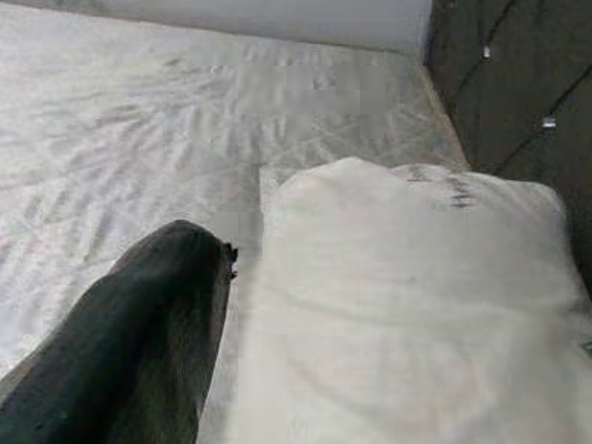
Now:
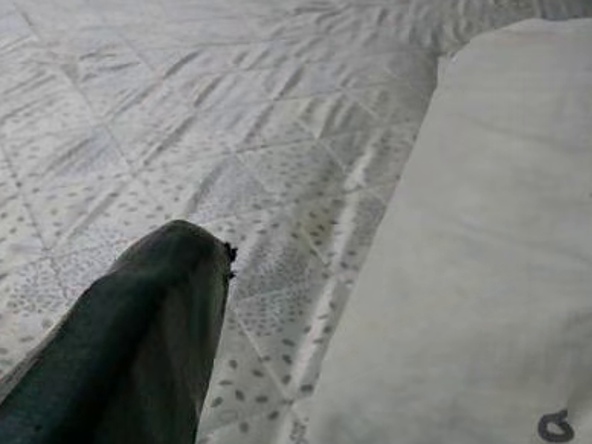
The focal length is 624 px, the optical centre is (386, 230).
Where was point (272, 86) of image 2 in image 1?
[75, 246]
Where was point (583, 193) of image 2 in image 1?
out of view
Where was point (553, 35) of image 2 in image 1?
[372, 204]
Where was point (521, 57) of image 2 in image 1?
[342, 244]
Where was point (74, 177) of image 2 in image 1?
out of view
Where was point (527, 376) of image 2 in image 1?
out of view
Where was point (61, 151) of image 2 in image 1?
out of view
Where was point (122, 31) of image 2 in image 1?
out of view
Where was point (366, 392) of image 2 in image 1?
out of view
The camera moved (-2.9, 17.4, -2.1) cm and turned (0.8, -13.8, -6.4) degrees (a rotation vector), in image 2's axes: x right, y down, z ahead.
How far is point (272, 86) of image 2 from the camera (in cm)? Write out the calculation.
In image 1: (75, 246)
Lens distortion: small
Without the rotation = (75, 246) rotated by (-0.8, 13.8, 6.4) degrees = (245, 229)
Parallax in y = 229 - 86 = 143 px
Pixels from centre = 229 - 230 = -1 px
Depth = (focal length × move down - pixels from centre × move ahead) / parallax = (624 × 17.4 - (-1) × (-2.1)) / 143 = (10857.6 - 2.1) / 143 = 10855.5 / 143 = 75.9 cm
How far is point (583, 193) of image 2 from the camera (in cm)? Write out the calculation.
In image 1: out of view, so can't triangulate
Depth by eye ≈ 34.1 cm
